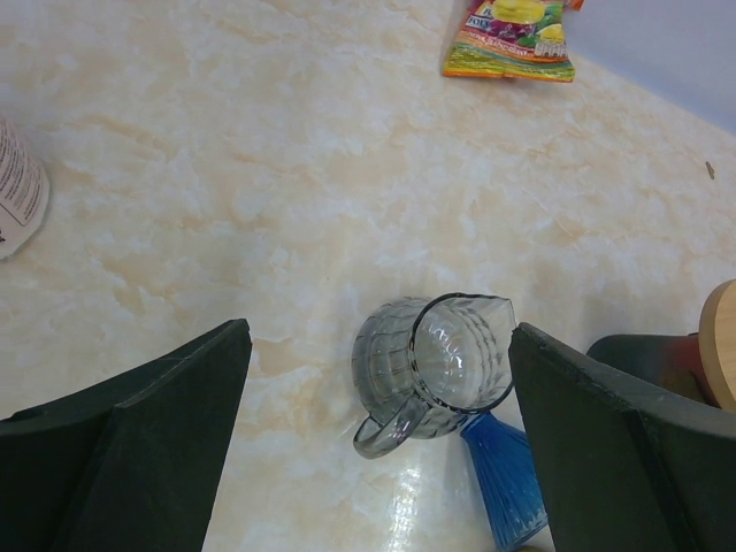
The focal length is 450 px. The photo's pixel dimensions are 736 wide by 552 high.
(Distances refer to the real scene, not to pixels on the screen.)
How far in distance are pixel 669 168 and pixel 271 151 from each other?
469mm

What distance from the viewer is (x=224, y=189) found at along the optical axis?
0.368 meters

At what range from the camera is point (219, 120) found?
38.4 centimetres

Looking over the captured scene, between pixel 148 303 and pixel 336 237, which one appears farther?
pixel 336 237

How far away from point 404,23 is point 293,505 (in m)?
0.472

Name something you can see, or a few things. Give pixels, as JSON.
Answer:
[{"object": "glass pitcher", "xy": [443, 367]}]

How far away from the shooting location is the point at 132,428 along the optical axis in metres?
0.081

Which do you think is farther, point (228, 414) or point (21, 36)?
point (21, 36)

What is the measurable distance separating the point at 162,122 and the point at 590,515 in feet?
1.299

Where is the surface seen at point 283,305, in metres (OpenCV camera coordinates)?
(-0.071, 0.022, 0.354)

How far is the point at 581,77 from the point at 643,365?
0.356 m

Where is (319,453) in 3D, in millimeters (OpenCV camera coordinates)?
(-40, 130, 329)

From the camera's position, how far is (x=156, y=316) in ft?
1.065

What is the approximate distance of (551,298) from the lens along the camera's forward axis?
0.429m

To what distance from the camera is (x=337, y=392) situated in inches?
13.64

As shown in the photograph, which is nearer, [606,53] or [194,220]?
[194,220]

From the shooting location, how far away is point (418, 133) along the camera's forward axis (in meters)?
0.441

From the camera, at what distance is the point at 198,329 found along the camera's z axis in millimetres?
330
